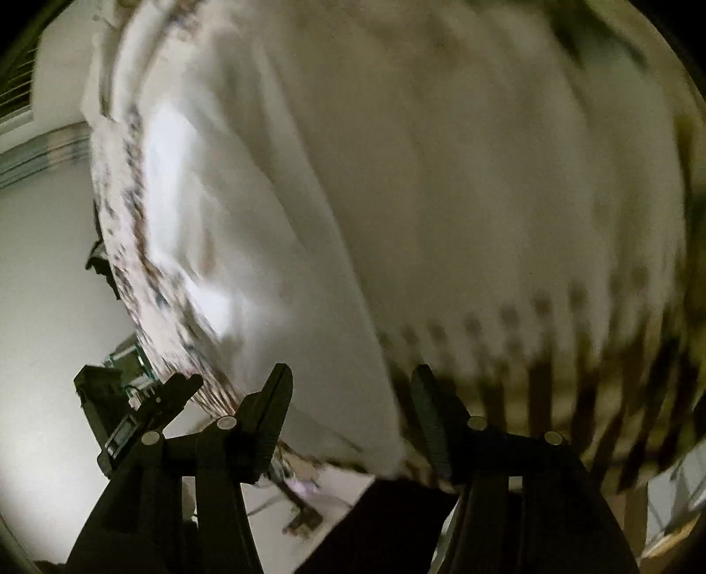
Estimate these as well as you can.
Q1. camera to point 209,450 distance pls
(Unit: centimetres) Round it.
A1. 6cm

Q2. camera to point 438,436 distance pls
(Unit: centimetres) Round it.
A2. 8cm

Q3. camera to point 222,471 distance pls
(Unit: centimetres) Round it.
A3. 6cm

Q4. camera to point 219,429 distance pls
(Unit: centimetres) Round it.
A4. 7cm

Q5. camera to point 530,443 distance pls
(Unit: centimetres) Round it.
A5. 6cm

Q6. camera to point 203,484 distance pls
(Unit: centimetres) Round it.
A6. 5cm

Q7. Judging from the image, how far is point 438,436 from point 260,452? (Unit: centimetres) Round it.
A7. 6cm

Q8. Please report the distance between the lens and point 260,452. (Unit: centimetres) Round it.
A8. 7cm

